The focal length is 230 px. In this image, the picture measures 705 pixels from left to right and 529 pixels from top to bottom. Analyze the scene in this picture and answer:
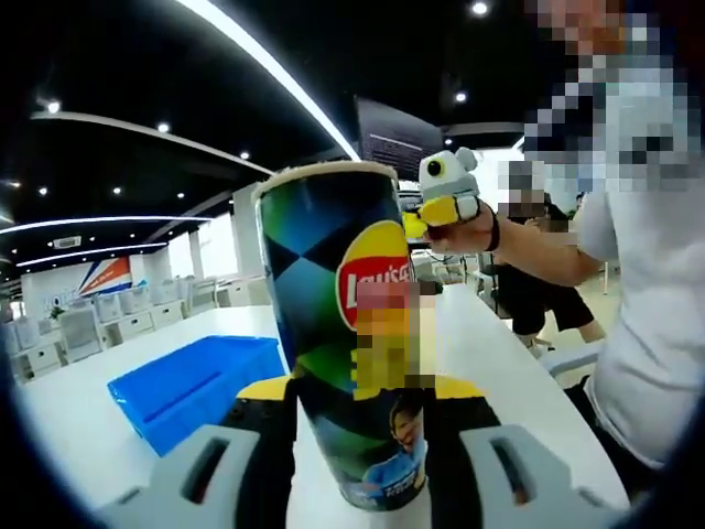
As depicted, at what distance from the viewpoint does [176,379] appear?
23.7 centimetres

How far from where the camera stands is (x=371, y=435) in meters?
0.08

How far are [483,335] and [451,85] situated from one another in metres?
3.33

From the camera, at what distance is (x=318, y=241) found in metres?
0.07

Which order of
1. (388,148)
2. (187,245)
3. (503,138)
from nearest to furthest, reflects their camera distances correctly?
(388,148)
(503,138)
(187,245)

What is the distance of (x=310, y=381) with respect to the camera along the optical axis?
8.1 cm

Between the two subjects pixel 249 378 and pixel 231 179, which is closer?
pixel 249 378

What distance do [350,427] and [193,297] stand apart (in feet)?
8.98

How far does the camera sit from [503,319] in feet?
3.54

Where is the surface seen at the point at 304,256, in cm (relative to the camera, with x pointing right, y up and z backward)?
(-1.8, 0.4, -7.5)

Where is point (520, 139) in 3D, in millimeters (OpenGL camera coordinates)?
(3234, 2610, -3317)

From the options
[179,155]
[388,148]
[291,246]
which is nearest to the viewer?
[291,246]

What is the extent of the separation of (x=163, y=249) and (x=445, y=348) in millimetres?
7265

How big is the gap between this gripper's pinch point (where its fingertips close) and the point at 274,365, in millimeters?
207

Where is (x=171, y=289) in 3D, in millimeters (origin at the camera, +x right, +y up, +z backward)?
(-1998, -220, -1836)

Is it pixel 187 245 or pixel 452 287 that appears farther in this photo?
pixel 187 245

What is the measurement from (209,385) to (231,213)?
5.78 metres

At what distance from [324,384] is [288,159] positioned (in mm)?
4608

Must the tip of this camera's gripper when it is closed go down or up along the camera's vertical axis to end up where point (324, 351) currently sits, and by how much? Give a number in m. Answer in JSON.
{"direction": "up", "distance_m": 0.021}

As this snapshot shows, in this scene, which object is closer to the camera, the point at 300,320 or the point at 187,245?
the point at 300,320

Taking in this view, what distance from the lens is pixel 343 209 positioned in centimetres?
7.4

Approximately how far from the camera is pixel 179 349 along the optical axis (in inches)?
10.34

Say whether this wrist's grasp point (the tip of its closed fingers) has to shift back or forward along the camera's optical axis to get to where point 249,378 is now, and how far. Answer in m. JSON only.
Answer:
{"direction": "forward", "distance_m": 0.102}

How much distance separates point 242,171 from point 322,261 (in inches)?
185.27

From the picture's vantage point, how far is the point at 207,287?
2.29 m

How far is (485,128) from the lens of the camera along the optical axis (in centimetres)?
312.3

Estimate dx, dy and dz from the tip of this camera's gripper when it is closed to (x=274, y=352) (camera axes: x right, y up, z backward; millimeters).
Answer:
(-113, -62, -159)
